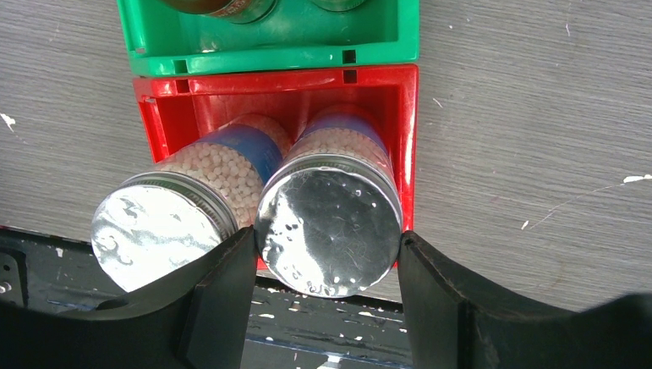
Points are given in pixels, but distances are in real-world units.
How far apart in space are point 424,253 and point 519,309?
4.4 centimetres

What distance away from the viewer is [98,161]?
0.303 metres

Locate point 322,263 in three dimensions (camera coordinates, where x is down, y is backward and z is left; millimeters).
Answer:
(31, -142, 1)

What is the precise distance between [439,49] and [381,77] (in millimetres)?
92

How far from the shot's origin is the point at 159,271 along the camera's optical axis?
148 mm

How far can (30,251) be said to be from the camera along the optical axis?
33.6 cm

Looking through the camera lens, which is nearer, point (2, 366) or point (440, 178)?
point (2, 366)

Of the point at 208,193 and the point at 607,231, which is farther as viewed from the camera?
the point at 607,231

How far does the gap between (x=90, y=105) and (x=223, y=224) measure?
0.217 m

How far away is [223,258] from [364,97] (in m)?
0.182

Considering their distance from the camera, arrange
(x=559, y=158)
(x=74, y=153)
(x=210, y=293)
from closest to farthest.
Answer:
(x=210, y=293) → (x=559, y=158) → (x=74, y=153)

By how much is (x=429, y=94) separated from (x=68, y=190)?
30.7 centimetres

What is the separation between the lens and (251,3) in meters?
0.203

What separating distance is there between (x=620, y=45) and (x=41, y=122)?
17.00 inches

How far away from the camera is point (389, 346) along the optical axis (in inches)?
13.40

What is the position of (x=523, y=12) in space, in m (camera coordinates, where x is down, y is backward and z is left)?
(-0.115, -0.242, -0.132)

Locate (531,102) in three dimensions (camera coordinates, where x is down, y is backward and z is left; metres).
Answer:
(-0.059, -0.260, -0.148)

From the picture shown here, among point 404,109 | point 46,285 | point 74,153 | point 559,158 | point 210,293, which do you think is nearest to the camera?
point 210,293

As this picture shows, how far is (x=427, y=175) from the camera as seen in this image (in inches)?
11.19

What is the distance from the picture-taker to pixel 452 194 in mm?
288

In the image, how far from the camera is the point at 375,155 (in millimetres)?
158

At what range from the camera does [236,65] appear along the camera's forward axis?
0.192 m

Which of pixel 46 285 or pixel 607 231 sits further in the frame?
pixel 46 285
